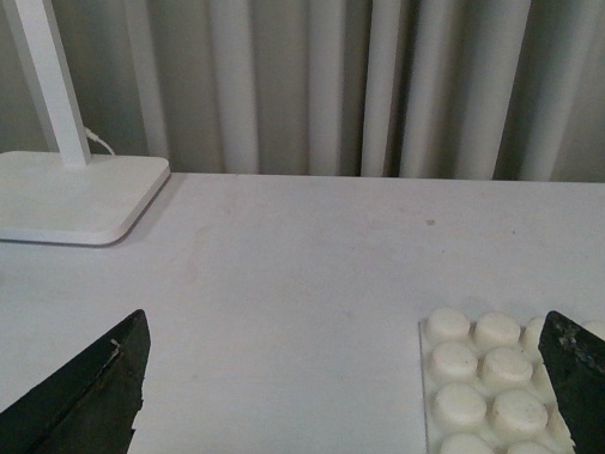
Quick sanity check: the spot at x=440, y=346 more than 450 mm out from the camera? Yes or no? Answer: No
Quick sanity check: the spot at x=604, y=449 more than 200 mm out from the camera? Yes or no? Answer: No
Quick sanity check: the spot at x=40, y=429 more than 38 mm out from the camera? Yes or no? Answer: Yes
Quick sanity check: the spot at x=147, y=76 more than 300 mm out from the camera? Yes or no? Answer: Yes
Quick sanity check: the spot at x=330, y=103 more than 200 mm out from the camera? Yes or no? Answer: Yes
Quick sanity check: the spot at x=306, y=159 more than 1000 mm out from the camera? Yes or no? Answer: No
